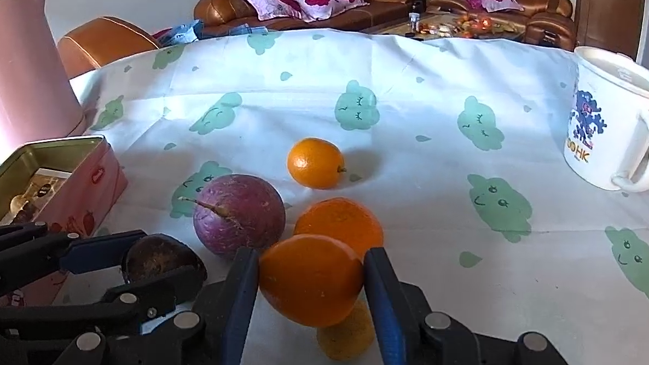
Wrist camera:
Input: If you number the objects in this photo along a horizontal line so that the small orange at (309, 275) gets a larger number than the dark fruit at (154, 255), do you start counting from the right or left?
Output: left
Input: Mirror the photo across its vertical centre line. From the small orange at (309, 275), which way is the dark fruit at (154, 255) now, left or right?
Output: right
